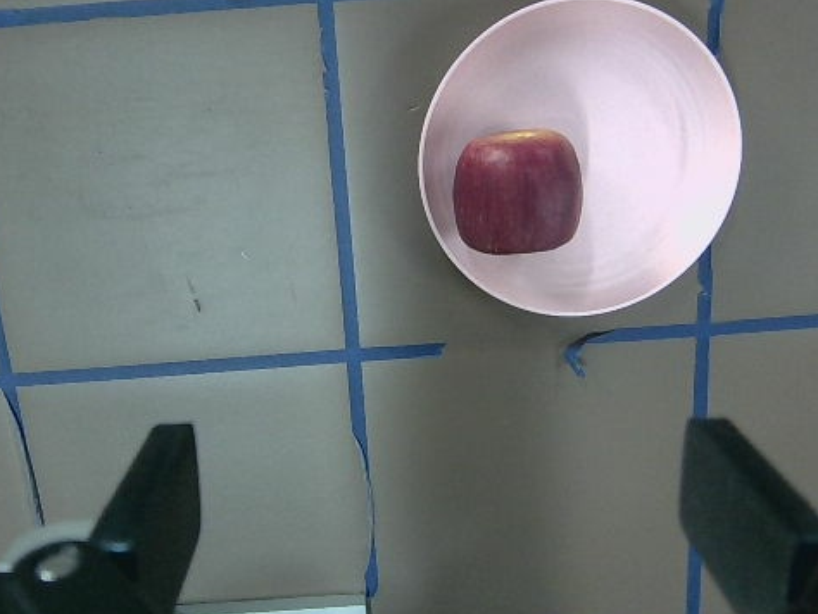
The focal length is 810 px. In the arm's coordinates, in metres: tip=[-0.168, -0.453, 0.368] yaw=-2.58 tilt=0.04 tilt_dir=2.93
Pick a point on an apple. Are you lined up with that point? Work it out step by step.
Apple: at (516, 178)
Going straight down, the gripper lands at: (394, 172)
Gap right in the image: about 0.066 m
Gap up in the image: about 0.007 m
Image right, in the arm's axes = (cos(yaw), sin(yaw)) = (cos(-2.58), sin(-2.58)) = (-0.846, -0.533)
Image up, in the arm's axes = (-sin(yaw), cos(yaw)) = (0.533, -0.846)
Move = gap right * image right + gap up * image up = 0.066 * (-0.846, -0.533) + 0.007 * (0.533, -0.846) = (-0.052, -0.041) m
Target = tip + move = (-0.168, -0.453) + (-0.052, -0.041) = (-0.220, -0.494) m
Distance to move = sqrt((-0.052)^2 + (-0.041)^2) = 0.066 m
Lined up (within 0.02 m)? 0.066 >= 0.02, so no
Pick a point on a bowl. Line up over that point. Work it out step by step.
Bowl: at (604, 71)
Going straight down, the gripper lands at: (394, 172)
Gap right in the image: about 0.131 m
Gap up in the image: about 0.062 m
Image right, in the arm's axes = (cos(yaw), sin(yaw)) = (cos(-2.58), sin(-2.58)) = (-0.846, -0.533)
Image up, in the arm's axes = (-sin(yaw), cos(yaw)) = (0.533, -0.846)
Move = gap right * image right + gap up * image up = 0.131 * (-0.846, -0.533) + 0.062 * (0.533, -0.846) = (-0.078, -0.122) m
Target = tip + move = (-0.168, -0.453) + (-0.078, -0.122) = (-0.246, -0.575) m
Distance to move = sqrt((-0.078)^2 + (-0.122)^2) = 0.145 m
Lined up before the move (within 0.02 m)? 0.145 >= 0.02, so no
